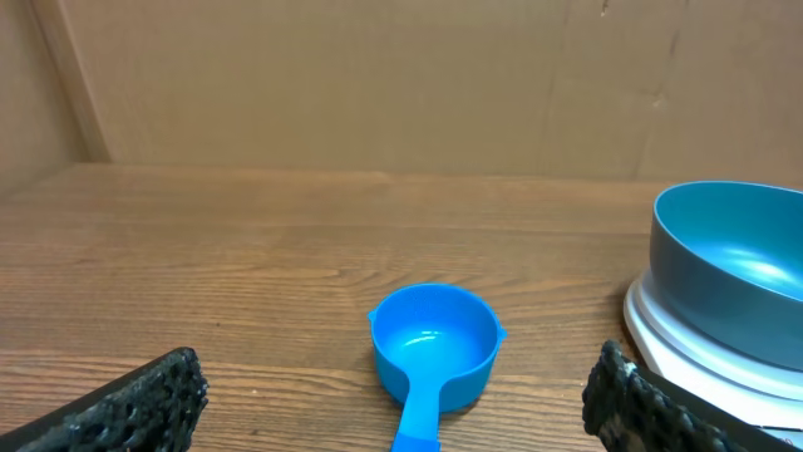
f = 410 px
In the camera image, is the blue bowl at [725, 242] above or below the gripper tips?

above

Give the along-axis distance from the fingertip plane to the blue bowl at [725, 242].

237 mm

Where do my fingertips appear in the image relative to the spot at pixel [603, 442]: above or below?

above

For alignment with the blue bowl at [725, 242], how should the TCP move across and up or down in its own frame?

right 280 mm; down 93 mm

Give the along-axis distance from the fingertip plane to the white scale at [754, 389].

113 mm

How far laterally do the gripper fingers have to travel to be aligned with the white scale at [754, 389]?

right 223 mm

